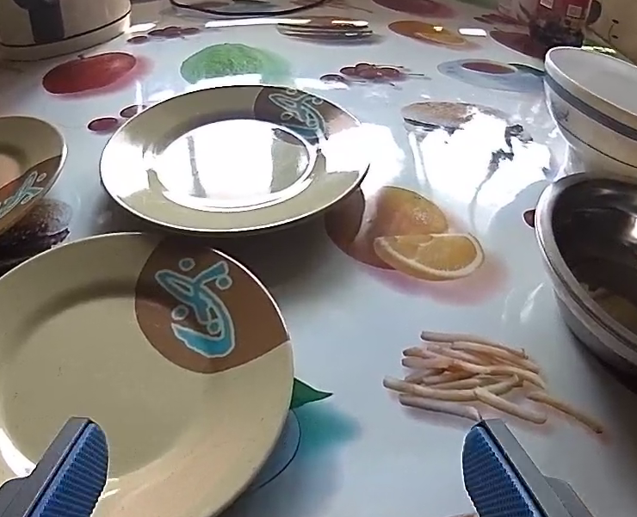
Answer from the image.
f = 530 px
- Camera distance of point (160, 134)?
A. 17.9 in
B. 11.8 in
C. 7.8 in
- B
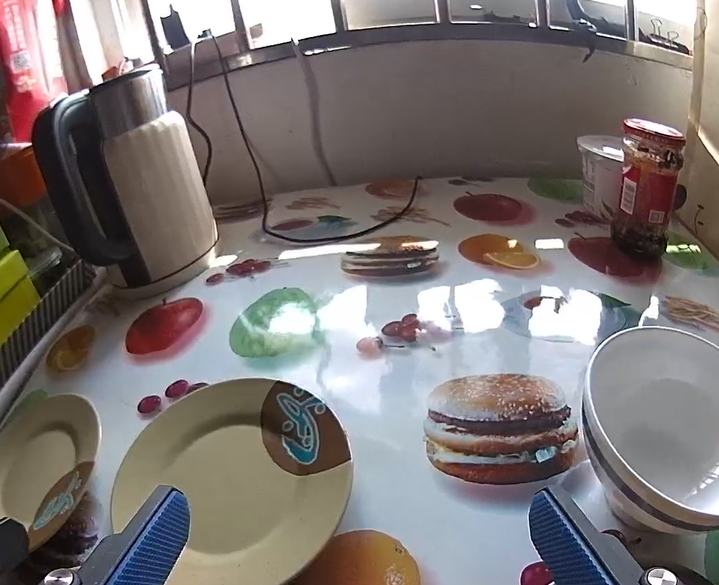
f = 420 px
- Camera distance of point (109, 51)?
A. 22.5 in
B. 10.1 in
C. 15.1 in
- A
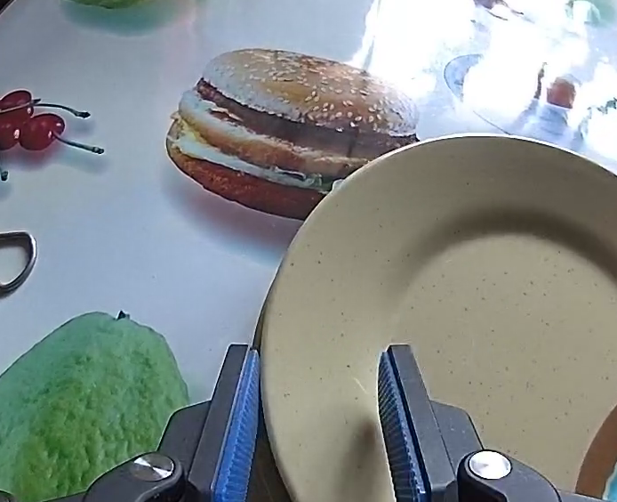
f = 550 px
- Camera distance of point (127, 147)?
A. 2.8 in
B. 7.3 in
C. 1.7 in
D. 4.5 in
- B
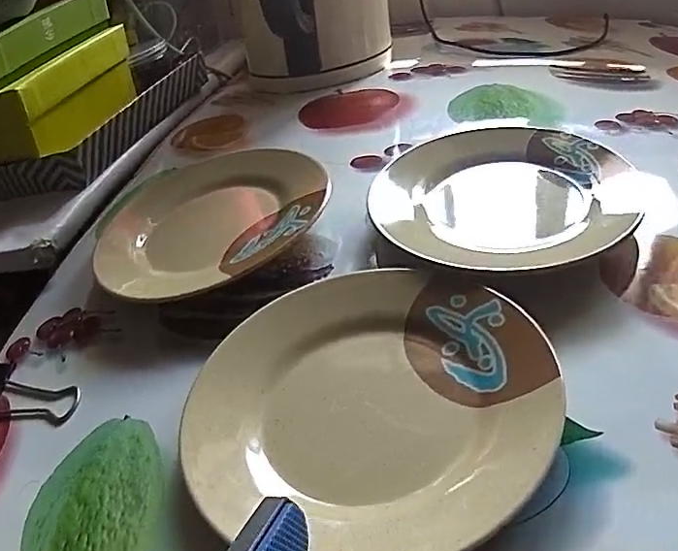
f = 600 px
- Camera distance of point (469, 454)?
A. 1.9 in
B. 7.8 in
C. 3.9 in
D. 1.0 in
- B
